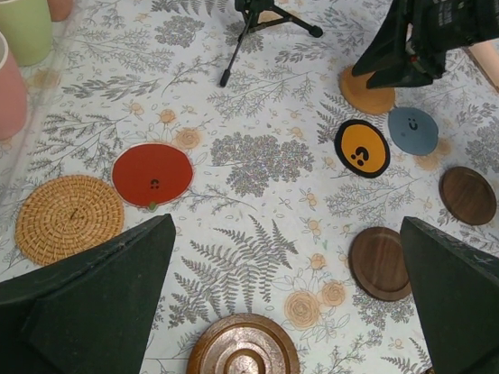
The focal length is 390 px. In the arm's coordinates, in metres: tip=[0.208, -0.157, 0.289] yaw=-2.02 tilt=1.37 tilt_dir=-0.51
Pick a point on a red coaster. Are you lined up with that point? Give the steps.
Red coaster: at (152, 172)
Spot straight below the gripper: (210, 321)
Gap right in the picture ~ -0.080 m
Gap up in the picture ~ 0.155 m
Picture right, in the arm's axes = (cos(yaw), sin(yaw)) = (cos(-2.02), sin(-2.02)) = (-0.434, -0.901)
Picture up, in the arm's axes = (-sin(yaw), cos(yaw)) = (0.901, -0.434)
Move = gap right * picture right + gap up * picture up = -0.080 * (-0.434, -0.901) + 0.155 * (0.901, -0.434) = (0.174, 0.005) m
New position = tip + move = (0.208, -0.157) + (0.174, 0.005) = (0.382, -0.152) m
Length of the move = sqrt(0.174**2 + 0.005**2) = 0.174 m
Lined up (within 0.02 m)? 0.174 >= 0.02, so no
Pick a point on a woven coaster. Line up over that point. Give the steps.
Woven coaster: at (73, 212)
Spot straight below the gripper: (210, 321)
Gap right in the picture ~ -0.148 m
Gap up in the picture ~ 0.097 m
Picture right, in the arm's axes = (cos(yaw), sin(yaw)) = (cos(-2.02), sin(-2.02)) = (-0.434, -0.901)
Picture up, in the arm's axes = (-sin(yaw), cos(yaw)) = (0.901, -0.434)
Move = gap right * picture right + gap up * picture up = -0.148 * (-0.434, -0.901) + 0.097 * (0.901, -0.434) = (0.152, 0.091) m
New position = tip + move = (0.208, -0.157) + (0.152, 0.091) = (0.360, -0.066) m
Length of the move = sqrt(0.152**2 + 0.091**2) = 0.177 m
Lined up to begin with (within 0.02 m)? 0.177 >= 0.02, so no
